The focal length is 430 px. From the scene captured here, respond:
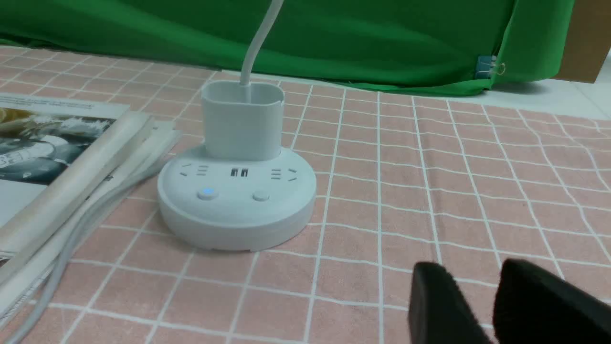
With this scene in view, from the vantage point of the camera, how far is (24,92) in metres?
0.52

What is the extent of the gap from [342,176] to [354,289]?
14.5cm

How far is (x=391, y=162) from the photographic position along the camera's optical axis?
462 millimetres

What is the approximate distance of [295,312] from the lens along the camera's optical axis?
29.3 cm

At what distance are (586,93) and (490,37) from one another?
20.1 cm

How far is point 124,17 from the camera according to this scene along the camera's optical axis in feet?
2.04

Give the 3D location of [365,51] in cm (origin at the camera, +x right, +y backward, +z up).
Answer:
(7.3, -61.8, 18.3)

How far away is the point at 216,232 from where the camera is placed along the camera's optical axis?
323mm

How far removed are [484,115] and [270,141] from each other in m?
0.33

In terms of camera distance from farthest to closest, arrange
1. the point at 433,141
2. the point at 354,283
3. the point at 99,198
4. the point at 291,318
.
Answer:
1. the point at 433,141
2. the point at 99,198
3. the point at 354,283
4. the point at 291,318

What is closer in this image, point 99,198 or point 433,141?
point 99,198

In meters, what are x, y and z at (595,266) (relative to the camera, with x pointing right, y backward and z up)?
(0.229, -0.354, -0.071)

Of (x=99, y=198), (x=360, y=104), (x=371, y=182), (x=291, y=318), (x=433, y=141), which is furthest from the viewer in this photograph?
(x=360, y=104)

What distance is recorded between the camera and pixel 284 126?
0.51 metres

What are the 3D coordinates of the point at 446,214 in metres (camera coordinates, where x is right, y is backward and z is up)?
(0.120, -0.394, -0.032)

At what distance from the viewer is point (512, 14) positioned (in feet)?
1.90

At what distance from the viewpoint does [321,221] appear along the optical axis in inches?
14.66

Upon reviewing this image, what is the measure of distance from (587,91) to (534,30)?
167 mm

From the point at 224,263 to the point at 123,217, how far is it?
0.10 m

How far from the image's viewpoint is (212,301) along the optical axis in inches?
11.64

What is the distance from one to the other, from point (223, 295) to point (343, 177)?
179 mm

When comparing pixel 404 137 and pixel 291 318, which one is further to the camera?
pixel 404 137
